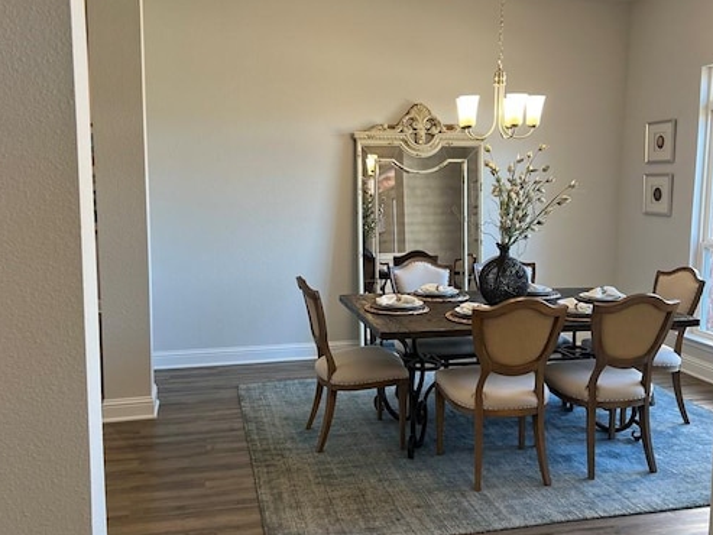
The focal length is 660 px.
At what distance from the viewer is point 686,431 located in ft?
12.7

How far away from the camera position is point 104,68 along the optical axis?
12.3 ft

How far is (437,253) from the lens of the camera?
5.55 meters

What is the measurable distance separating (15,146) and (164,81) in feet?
12.0

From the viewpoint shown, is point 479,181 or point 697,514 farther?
point 479,181

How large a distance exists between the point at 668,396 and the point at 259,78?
149 inches

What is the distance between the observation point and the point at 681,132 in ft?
17.0

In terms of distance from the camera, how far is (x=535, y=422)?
3.23 m

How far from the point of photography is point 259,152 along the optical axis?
5146 millimetres

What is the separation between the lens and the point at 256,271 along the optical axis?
17.2 ft

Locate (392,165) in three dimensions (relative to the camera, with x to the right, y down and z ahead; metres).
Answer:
(0.30, -0.83, 5.36)

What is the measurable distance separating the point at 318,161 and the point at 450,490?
297 centimetres

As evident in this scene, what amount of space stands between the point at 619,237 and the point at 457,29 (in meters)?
2.37

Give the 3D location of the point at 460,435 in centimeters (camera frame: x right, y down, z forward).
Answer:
(60, 97, 380)

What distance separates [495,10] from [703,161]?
204 cm

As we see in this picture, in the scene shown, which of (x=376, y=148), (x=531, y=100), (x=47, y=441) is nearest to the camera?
(x=47, y=441)

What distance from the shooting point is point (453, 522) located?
2.83 metres

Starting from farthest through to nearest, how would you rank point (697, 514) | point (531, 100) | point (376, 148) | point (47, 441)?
point (376, 148)
point (531, 100)
point (697, 514)
point (47, 441)

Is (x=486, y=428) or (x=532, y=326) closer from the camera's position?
(x=532, y=326)

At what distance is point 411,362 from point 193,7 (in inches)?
123

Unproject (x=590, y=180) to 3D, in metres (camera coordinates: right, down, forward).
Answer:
(2.09, -0.78, 5.85)

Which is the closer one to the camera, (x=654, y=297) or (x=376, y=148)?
(x=654, y=297)

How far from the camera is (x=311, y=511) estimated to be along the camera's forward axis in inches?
115
